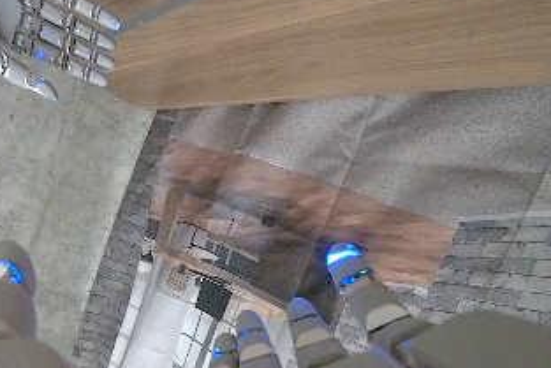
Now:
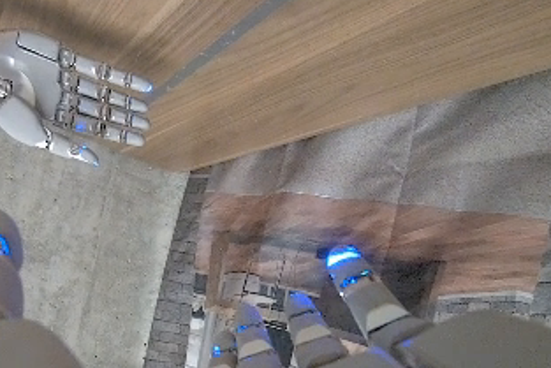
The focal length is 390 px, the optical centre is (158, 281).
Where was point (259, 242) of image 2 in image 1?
[212, 198]
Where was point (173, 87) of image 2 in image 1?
[145, 22]
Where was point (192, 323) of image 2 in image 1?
[140, 265]
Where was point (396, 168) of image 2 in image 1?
[346, 152]
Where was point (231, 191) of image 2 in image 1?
[193, 140]
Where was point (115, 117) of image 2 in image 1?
[79, 50]
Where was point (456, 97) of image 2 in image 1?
[409, 95]
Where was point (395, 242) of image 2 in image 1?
[330, 222]
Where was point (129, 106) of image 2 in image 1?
[95, 41]
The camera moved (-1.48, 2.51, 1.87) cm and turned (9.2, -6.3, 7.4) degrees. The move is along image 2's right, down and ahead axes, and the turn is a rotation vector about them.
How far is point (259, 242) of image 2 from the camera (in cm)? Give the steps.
Match in image 1: (212, 198)
Lens distortion: small, but non-square pixels can throw off triangulation
Depth by eye ≈ 74.4 cm
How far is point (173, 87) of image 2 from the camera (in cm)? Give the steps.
Match in image 1: (145, 22)
Lens distortion: small, but non-square pixels can throw off triangulation
Depth by eye ≈ 61.8 cm
